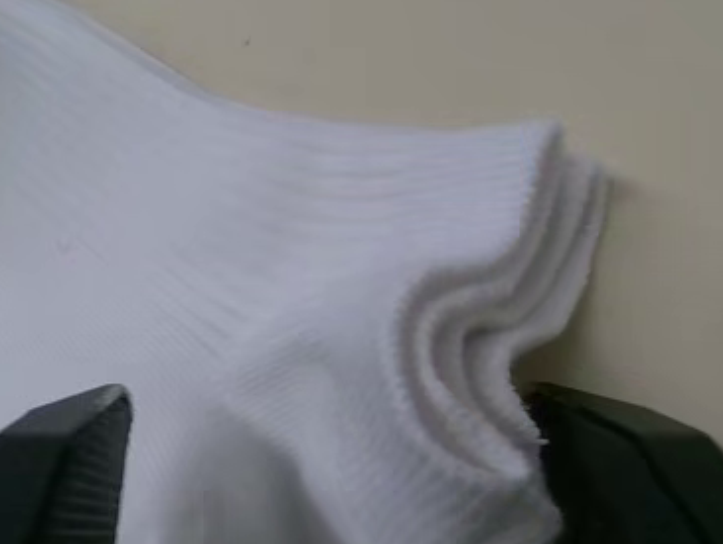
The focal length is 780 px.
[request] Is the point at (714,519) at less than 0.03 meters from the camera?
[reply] No
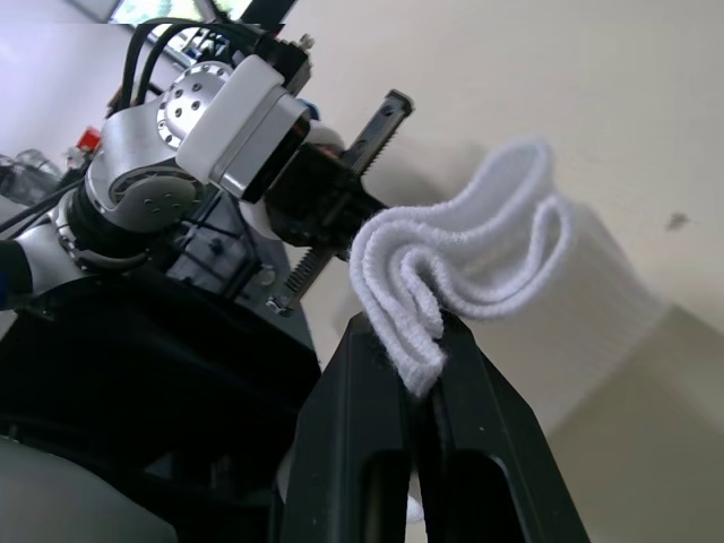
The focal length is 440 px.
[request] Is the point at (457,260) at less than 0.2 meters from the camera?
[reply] Yes
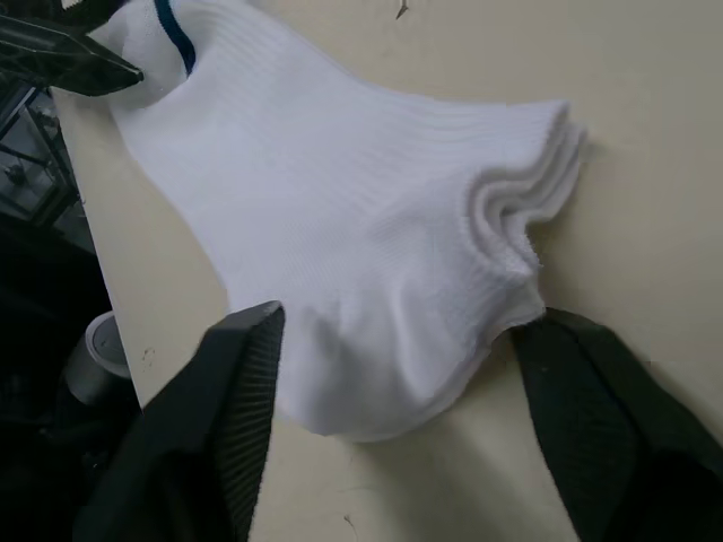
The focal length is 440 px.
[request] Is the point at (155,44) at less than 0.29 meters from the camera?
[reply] Yes
